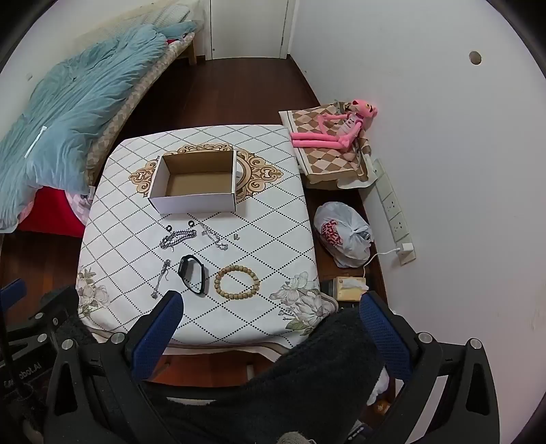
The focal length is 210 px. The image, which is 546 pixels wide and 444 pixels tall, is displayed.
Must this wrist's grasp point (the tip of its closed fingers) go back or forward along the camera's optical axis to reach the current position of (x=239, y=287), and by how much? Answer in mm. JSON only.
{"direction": "forward", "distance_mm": 262}

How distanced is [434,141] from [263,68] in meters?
1.967

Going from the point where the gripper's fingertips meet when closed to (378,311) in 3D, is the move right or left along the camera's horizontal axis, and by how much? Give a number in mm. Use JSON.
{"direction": "right", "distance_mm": 49}

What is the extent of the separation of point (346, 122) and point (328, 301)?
2.522 feet

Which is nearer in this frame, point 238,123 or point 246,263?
point 246,263

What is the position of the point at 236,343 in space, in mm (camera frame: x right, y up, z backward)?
(-65, -214, -361)

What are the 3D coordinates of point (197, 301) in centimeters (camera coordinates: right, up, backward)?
(-14.2, -13.1, -37.1)

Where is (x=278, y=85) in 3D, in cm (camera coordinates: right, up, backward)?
(6.9, 129.0, -153.2)

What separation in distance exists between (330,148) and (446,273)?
2.340 ft

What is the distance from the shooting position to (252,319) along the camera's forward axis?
36.7cm

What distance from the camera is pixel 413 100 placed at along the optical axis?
489 millimetres

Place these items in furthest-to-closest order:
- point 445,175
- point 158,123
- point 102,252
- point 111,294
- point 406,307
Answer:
point 158,123
point 406,307
point 445,175
point 102,252
point 111,294

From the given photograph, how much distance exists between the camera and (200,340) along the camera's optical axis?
0.344 metres

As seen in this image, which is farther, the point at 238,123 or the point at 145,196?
the point at 238,123

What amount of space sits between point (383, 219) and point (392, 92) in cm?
53.1

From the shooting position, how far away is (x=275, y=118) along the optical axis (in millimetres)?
1305

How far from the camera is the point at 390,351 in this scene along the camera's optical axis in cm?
6.8

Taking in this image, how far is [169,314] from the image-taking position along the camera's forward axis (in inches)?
3.36

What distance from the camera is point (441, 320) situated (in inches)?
18.10

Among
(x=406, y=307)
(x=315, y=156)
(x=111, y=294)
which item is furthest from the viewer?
(x=315, y=156)

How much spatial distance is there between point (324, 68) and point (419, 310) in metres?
1.523

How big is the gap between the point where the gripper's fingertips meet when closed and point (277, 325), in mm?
274

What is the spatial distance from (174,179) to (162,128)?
1.052 m

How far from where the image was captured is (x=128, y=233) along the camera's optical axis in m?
0.410

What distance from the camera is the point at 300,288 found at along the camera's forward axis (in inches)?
15.74

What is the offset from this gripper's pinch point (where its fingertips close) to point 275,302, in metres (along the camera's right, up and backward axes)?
(0.008, -0.096, -0.257)

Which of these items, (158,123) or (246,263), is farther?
(158,123)
